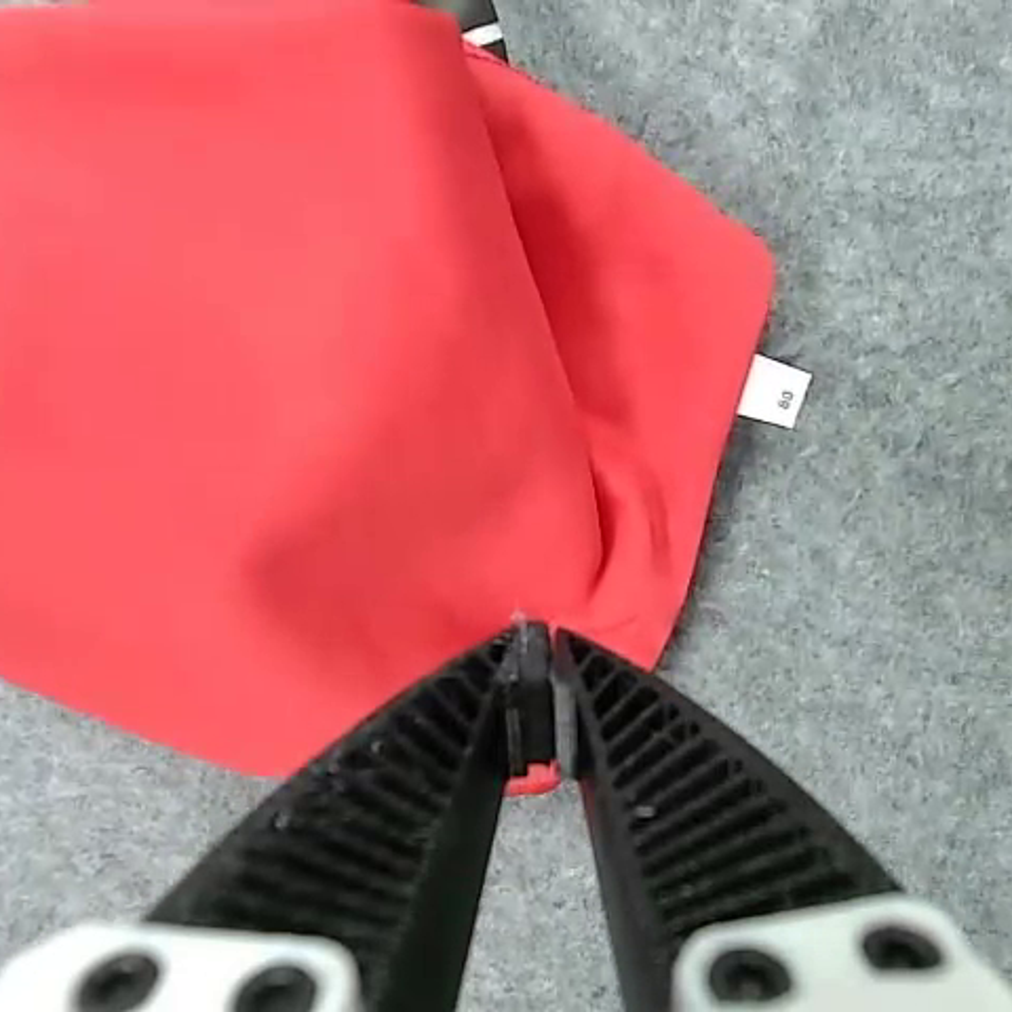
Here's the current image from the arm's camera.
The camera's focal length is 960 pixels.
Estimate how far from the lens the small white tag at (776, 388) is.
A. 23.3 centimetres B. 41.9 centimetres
A
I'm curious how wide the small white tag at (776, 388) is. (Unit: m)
0.015 metres.
